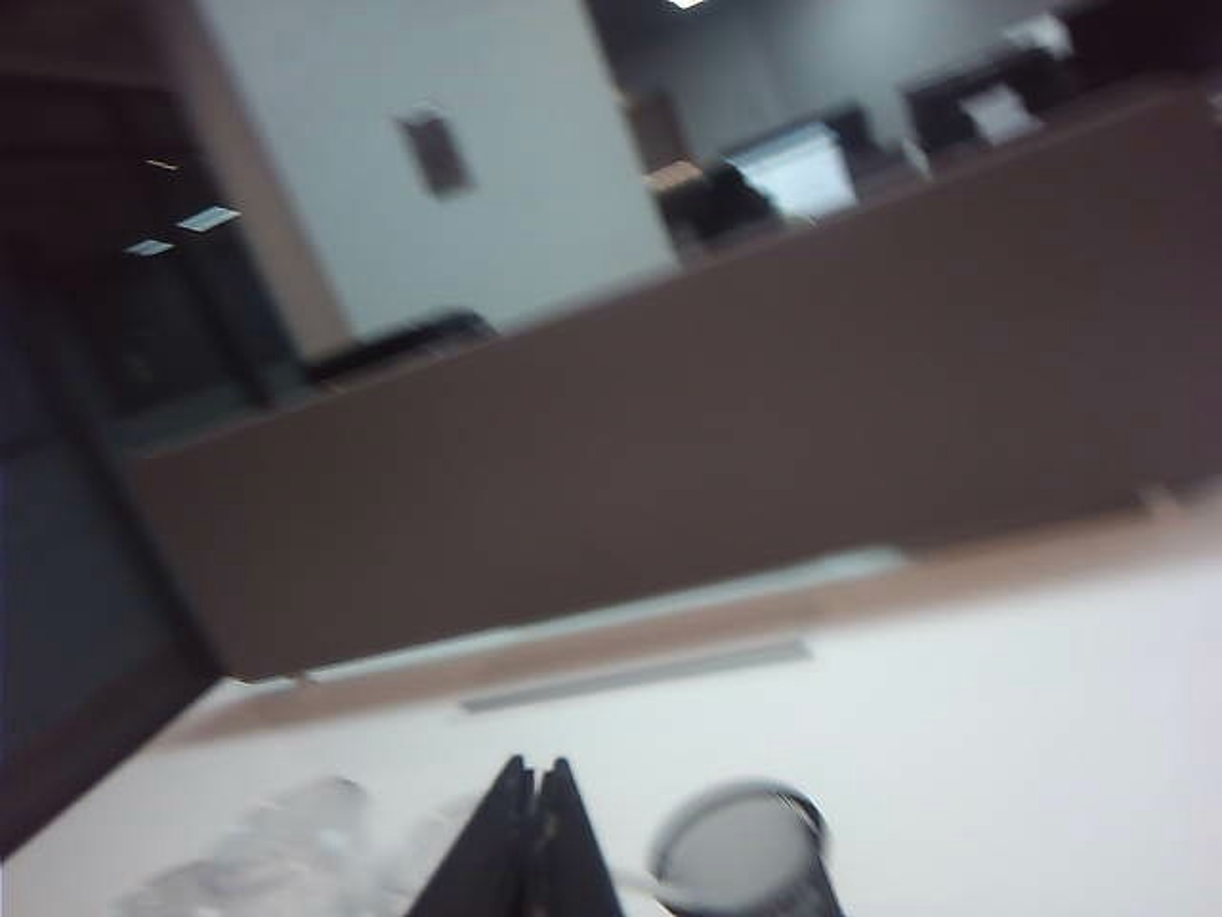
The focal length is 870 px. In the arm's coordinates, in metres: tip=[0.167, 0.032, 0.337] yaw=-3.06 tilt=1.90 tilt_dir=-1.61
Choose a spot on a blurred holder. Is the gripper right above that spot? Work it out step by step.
Blurred holder: at (747, 849)
Spot straight below the gripper: below the image
Error right in the image ≈ -0.008 m
Error up in the image ≈ 0.323 m
Image right, in the arm's axes = (cos(yaw), sin(yaw)) = (cos(-3.06), sin(-3.06)) = (-0.997, -0.082)
Image up, in the arm's axes = (-sin(yaw), cos(yaw)) = (0.082, -0.997)
Move = error right × image right + error up × image up = -0.008 × (-0.997, -0.082) + 0.323 × (0.082, -0.997) = (0.034, -0.321) m
Goal = tip + move = (0.167, 0.032) + (0.034, -0.321) = (0.201, -0.289) m
Distance to move = √(0.034² + (-0.321)²) = 0.323 m
Lined up (within 0.02 m)? 0.323 ≥ 0.02, so no
